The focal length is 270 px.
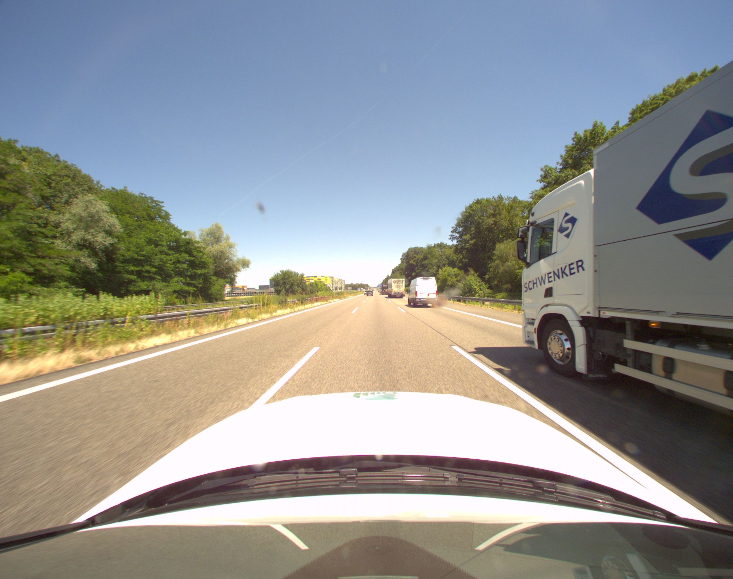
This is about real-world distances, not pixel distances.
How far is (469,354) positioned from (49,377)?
8474mm

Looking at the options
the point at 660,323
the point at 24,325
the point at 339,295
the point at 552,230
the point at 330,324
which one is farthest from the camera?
the point at 339,295

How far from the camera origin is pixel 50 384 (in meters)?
4.75

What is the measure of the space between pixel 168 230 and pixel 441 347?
52.6 metres

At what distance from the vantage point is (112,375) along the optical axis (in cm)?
523

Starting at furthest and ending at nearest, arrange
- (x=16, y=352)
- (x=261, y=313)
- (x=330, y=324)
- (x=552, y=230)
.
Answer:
(x=261, y=313), (x=330, y=324), (x=16, y=352), (x=552, y=230)

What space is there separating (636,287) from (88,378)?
8842 mm

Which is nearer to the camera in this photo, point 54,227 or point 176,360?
point 176,360

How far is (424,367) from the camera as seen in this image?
558cm

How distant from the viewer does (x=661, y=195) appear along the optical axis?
3066 millimetres

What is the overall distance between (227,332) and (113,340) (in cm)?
369

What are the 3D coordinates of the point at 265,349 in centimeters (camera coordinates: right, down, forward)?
(-289, 165, 749)

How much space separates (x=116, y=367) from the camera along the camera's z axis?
580 cm

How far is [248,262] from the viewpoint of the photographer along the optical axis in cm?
6257

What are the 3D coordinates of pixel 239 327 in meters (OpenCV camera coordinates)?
(-6.08, 1.81, 12.63)

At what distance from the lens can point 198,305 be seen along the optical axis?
13761mm

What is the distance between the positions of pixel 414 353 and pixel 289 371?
296cm

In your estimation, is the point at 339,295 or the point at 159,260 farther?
the point at 339,295

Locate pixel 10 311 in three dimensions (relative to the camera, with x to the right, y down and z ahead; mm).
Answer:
(-8080, 514, 6138)

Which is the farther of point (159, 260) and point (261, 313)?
point (159, 260)

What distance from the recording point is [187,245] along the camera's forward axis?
151ft

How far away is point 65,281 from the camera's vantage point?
98.3ft

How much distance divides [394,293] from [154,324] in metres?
44.9
